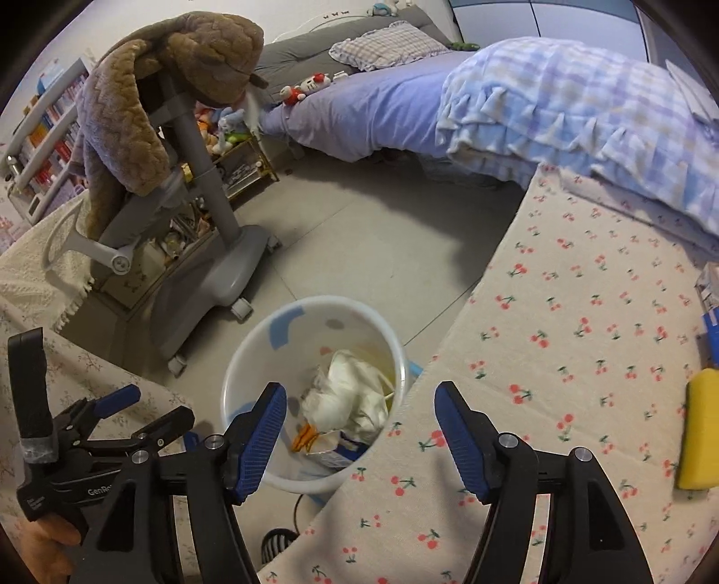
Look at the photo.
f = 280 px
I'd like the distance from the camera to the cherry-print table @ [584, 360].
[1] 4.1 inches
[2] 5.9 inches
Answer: 2
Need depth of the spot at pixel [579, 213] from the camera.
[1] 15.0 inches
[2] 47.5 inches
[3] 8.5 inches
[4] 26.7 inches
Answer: 3
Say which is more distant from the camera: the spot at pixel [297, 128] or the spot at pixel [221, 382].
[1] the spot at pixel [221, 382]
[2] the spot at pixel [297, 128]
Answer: 2
